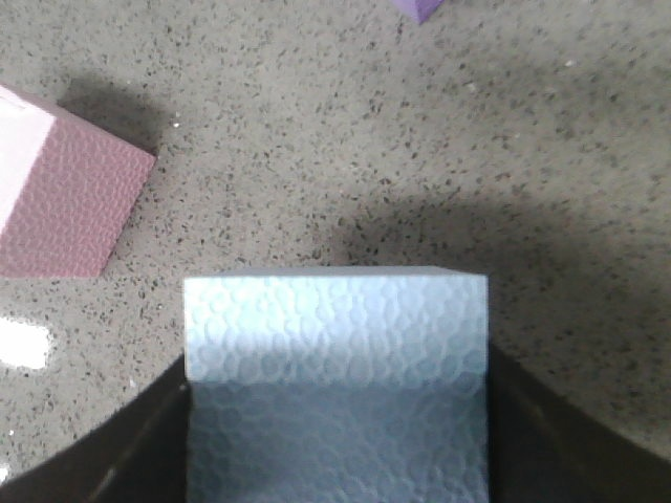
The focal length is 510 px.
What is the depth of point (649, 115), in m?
0.19
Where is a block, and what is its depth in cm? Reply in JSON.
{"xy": [336, 356], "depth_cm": 9.9}
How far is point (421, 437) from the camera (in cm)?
9.9
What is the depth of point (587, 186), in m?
0.19
